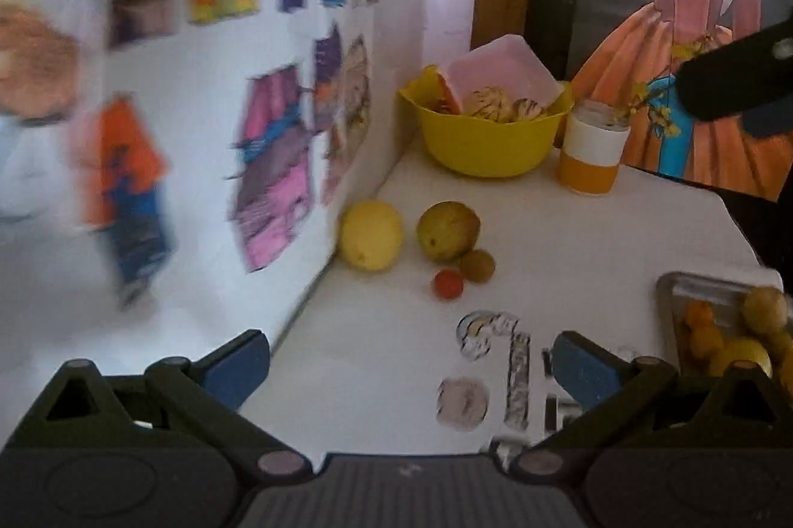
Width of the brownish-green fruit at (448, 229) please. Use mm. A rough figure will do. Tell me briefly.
55 mm wide.
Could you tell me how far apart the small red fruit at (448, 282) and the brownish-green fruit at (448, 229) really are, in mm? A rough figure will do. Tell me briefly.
45 mm or so.
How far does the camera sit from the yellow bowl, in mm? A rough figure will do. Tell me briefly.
The yellow bowl sits about 483 mm away.
